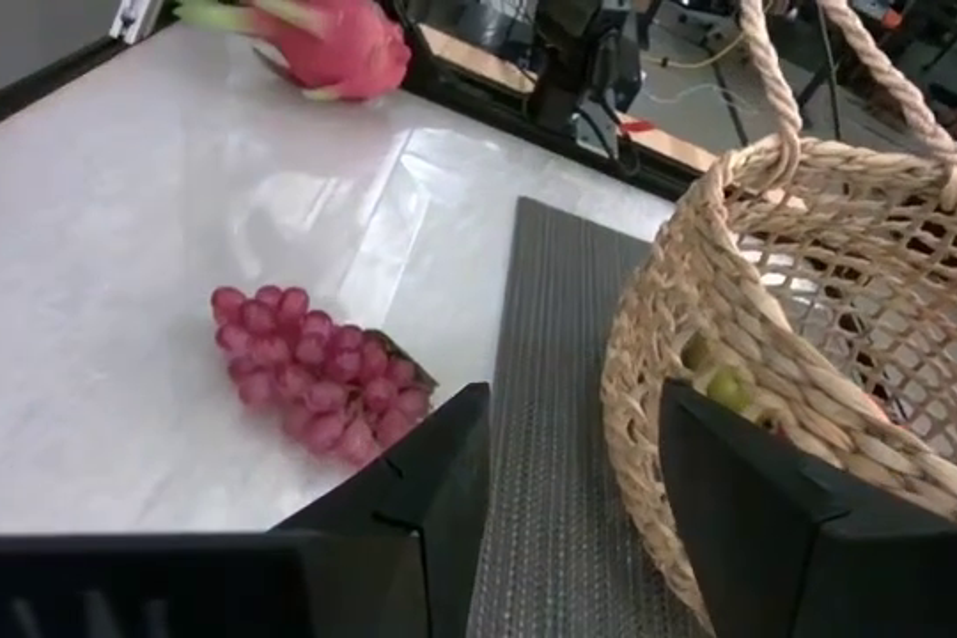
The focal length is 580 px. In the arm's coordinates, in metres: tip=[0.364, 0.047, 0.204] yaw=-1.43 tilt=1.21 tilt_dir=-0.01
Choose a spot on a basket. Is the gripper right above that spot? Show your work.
Basket: at (874, 280)
Spot straight below the gripper: below the image
Offset right in the image ≈ 0.306 m
Offset up in the image ≈ 0.276 m
Image right, in the arm's axes = (cos(yaw), sin(yaw)) = (cos(-1.43), sin(-1.43)) = (0.140, -0.990)
Image up, in the arm's axes = (-sin(yaw), cos(yaw)) = (0.990, 0.140)
Move = offset right * image right + offset up * image up = 0.306 * (0.140, -0.990) + 0.276 * (0.990, 0.140) = (0.316, -0.264) m
Target = tip + move = (0.364, 0.047) + (0.316, -0.264) = (0.680, -0.217) m
Length of the move = sqrt(0.316^2 + (-0.264)^2) = 0.412 m
Lined up (within 0.02 m)? 0.412 >= 0.02, so no
